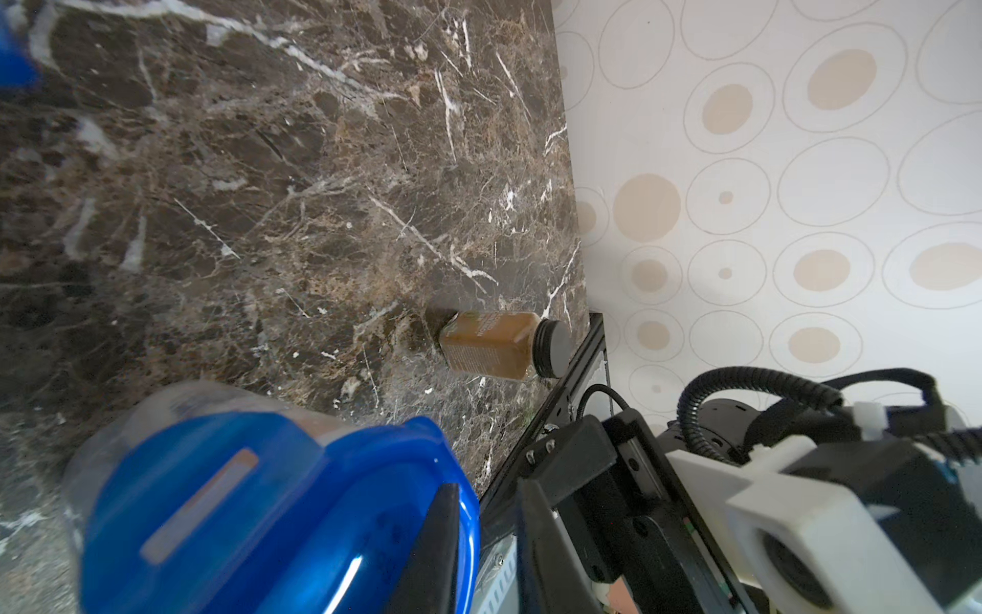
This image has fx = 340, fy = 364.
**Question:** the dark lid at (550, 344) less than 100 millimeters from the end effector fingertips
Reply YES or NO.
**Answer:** NO

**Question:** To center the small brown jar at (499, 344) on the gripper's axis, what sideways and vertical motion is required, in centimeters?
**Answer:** 1.0 centimeters right; 5.7 centimeters down

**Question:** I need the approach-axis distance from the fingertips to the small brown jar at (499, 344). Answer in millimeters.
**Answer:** approximately 165 millimeters

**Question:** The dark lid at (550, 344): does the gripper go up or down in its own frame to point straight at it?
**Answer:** down

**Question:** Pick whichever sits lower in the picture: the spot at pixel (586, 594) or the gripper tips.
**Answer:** the spot at pixel (586, 594)

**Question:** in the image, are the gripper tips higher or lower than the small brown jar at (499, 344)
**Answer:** lower

